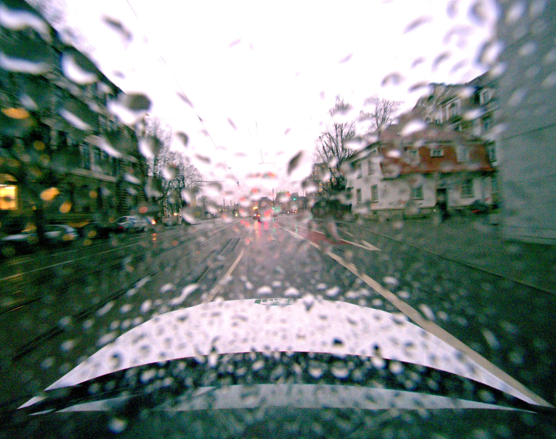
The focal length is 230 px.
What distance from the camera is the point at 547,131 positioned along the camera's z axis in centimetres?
770

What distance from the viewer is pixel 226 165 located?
30844mm

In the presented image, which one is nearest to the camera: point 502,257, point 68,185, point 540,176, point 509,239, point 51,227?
point 502,257

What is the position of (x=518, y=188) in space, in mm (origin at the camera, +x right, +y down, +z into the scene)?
(8695, -1117, 8662)

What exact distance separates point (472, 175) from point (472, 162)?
144cm

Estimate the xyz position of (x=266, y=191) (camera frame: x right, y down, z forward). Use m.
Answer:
(-3.00, -7.18, 59.34)

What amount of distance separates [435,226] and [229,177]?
23974 mm

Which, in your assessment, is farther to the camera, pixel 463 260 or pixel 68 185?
pixel 68 185

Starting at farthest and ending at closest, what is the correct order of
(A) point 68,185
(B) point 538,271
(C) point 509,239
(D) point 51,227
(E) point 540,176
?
(A) point 68,185 > (D) point 51,227 > (C) point 509,239 > (E) point 540,176 > (B) point 538,271

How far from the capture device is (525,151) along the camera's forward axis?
8.34 meters

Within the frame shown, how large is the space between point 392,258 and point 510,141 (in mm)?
6555

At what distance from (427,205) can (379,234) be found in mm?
13725

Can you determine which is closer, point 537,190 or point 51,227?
point 537,190

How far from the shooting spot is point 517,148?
28.1 feet

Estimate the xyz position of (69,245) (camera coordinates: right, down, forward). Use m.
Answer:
(-13.50, 1.65, 14.59)

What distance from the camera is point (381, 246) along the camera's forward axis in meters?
9.69

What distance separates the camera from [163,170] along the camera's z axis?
27.1m

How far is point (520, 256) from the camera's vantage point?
22.5 feet

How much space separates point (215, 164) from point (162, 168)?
22.1 feet

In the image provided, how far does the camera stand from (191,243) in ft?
40.2

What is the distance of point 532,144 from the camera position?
26.6 feet

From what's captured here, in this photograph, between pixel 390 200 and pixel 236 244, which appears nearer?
pixel 236 244

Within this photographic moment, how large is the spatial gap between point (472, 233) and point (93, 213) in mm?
33748
